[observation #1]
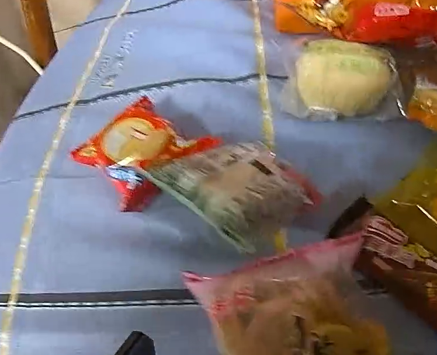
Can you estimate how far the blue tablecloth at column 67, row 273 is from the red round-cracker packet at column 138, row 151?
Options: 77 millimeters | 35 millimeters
77 millimeters
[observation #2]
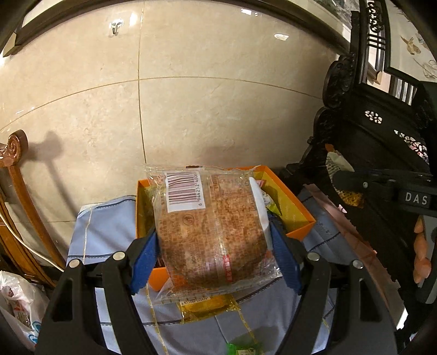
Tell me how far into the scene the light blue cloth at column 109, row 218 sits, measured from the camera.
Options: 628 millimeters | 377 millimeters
377 millimeters
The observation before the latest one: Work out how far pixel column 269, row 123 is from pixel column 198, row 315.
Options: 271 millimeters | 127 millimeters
127 millimeters
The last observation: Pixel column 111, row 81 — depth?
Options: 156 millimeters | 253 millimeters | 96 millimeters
253 millimeters
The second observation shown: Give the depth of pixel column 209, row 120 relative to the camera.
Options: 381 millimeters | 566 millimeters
381 millimeters
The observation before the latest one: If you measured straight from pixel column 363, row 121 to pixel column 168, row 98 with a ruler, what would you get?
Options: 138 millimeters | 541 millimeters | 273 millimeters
138 millimeters
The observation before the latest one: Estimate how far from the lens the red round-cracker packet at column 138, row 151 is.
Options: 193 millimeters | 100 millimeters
193 millimeters
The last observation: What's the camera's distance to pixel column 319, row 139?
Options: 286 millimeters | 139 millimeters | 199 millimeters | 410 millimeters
410 millimeters
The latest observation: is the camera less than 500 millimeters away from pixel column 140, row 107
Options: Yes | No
Yes
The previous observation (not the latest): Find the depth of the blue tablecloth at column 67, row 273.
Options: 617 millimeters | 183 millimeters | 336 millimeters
183 millimeters
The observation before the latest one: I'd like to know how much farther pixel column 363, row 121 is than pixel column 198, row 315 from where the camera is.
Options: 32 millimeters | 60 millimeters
60 millimeters
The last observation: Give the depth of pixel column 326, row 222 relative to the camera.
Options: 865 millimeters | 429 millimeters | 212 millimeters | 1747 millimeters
429 millimeters
